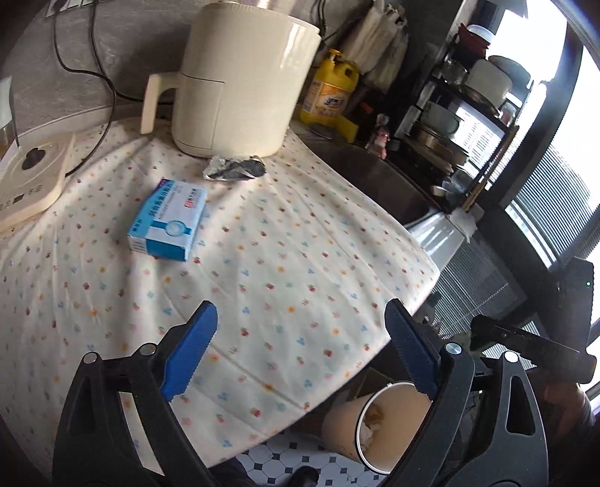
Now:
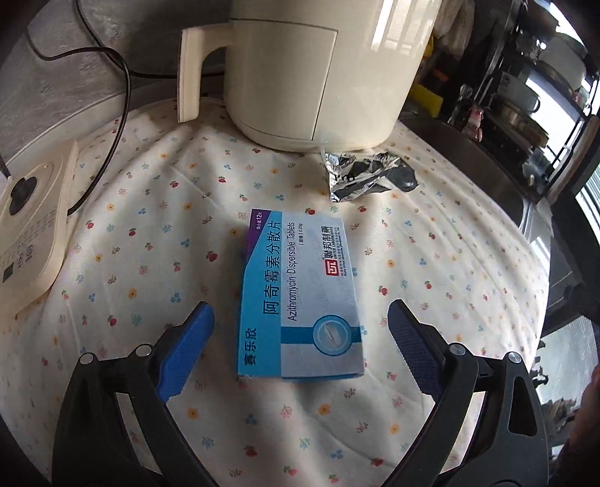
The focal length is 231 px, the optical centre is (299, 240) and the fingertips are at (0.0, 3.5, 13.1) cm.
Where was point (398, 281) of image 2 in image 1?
[238, 227]
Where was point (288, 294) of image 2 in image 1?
[162, 210]
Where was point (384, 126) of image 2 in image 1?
[269, 143]
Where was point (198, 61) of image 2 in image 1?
[156, 96]
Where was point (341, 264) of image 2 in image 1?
[194, 204]
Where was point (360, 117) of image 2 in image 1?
[245, 136]
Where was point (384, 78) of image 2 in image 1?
[261, 110]
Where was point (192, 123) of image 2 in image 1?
[148, 135]
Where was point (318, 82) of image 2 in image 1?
[212, 114]
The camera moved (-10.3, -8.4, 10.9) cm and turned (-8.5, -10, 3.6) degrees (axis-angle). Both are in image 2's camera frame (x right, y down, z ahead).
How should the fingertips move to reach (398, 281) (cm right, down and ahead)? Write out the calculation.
In image 1: (238, 227)
Lens distortion: too large to triangulate
Depth ≈ 16.3 cm
Right of the camera ≈ 7.5 cm
Down from the camera ≈ 3.2 cm
Offset = (right, down, depth) - fingertips = (7.5, 3.2, 16.3) - (0.0, 3.5, 13.1) = (7.5, -0.3, 3.2) cm
Would the fingertips close on that exact spot? no
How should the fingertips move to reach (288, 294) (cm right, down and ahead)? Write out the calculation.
In image 1: (162, 210)
Lens distortion: large, but it has little effect on this depth
Corrected for the turn = (162, 210) rotated by (8.5, 10, -3.6) degrees = (207, 185)
Disparity in y = 185 - 294 = -109 px
Pixels from centre = 185 - 240 = -55 px
Depth = (focal length × move down - pixels from centre × move ahead) / disparity = (231 × (-8.4) - (-55) × 10.9) / (-109) = (-1940.4 - (-599.5)) / (-109) = -1340.9 / (-109) = 12.3 cm
Right of the camera = (x - centre x) × depth / focal length = (288 - 299) × 12.3 / 231 = -0.6 cm
Down from the camera = (y - centre y) × depth / focal length = (294 - 240) × 12.3 / 231 = 2.9 cm
Offset = (right, down, depth) - fingertips = (-0.6, 2.9, 12.3) - (0.0, 3.5, 13.1) = (-0.6, -0.6, -0.8) cm
Would the fingertips close on that exact spot? yes
